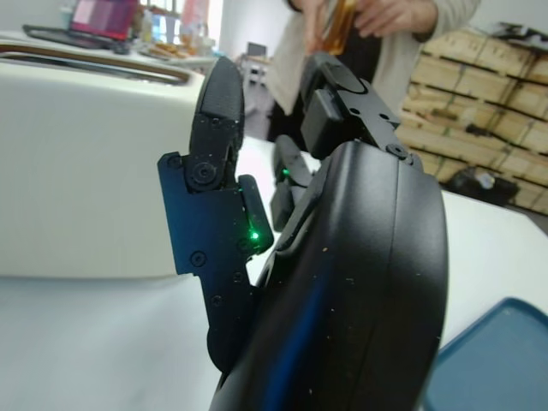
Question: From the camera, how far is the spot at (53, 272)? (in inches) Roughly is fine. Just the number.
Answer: 9

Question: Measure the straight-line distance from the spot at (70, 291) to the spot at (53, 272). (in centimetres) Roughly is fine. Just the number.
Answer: 2

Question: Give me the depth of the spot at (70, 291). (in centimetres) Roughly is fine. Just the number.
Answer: 22

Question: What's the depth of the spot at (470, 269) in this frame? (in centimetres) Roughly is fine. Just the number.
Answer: 37

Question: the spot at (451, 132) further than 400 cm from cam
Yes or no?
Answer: no

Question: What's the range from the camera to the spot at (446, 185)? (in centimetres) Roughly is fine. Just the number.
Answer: 270

